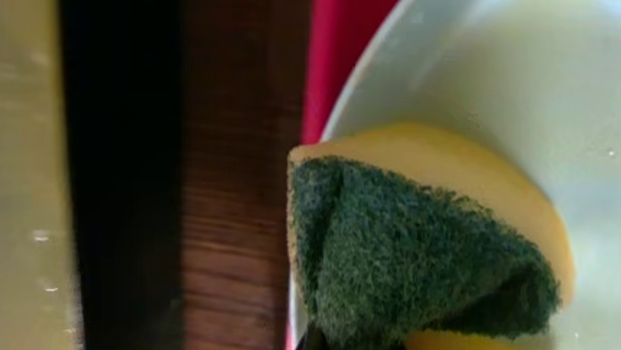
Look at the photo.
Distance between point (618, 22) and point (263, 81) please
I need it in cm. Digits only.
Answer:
7.5
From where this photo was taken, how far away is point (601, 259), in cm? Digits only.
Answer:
8.7
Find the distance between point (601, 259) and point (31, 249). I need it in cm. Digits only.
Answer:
15.5
